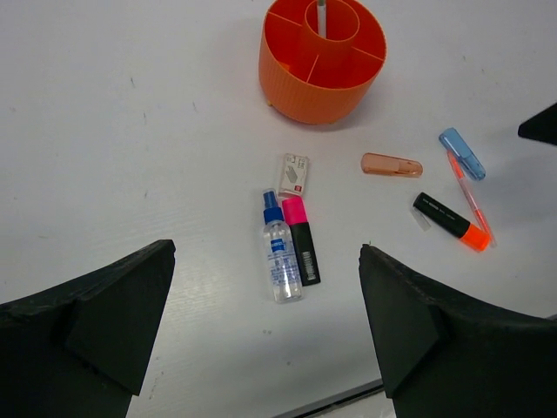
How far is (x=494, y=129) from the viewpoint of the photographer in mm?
510

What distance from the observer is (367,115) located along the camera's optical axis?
48.2 centimetres

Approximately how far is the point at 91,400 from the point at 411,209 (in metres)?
0.428

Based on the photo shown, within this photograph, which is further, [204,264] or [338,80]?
[338,80]

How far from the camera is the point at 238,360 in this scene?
1.198ft

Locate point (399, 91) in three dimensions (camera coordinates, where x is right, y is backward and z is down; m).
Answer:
(0.180, -0.504, -0.180)

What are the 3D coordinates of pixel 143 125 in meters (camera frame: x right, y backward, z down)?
(-0.169, -0.425, -0.108)

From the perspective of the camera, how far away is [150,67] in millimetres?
451

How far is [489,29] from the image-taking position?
57.2 centimetres

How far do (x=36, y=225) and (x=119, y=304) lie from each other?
351 millimetres

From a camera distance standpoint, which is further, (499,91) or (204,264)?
(499,91)

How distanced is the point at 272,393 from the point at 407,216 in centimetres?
26.9

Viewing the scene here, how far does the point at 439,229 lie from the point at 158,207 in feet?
1.165

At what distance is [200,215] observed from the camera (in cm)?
40.4

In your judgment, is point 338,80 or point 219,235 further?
point 338,80

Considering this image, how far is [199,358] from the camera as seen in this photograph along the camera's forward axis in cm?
36.0

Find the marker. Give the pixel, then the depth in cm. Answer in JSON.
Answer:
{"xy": [305, 246], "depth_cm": 39.9}

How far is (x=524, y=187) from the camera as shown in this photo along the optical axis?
48.8cm
